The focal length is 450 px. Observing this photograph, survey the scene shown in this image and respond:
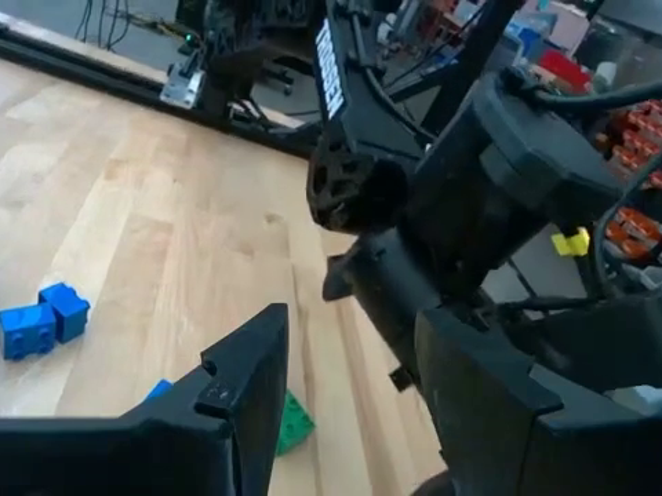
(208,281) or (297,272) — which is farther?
(297,272)

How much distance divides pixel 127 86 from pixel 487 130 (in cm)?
65.8

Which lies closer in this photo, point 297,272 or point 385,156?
point 385,156

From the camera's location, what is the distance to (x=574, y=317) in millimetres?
194

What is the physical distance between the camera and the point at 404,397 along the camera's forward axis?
17.36 inches

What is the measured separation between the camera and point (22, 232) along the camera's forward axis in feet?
1.290

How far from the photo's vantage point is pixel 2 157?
17.95 inches

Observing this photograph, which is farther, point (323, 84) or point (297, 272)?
point (297, 272)

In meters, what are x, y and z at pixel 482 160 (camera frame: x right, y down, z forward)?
(0.060, -0.035, 0.183)

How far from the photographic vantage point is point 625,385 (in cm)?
18.2

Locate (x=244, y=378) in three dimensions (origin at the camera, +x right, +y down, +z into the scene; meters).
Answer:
(-0.013, 0.020, 0.066)

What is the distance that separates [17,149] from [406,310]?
483 mm

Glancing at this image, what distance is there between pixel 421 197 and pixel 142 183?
1.376 feet

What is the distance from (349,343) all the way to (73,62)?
59.4 cm

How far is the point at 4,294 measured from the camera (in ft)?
1.112

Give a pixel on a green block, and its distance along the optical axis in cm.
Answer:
[293, 420], 34.3 cm

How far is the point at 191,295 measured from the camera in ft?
1.391

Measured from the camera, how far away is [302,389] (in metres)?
0.395
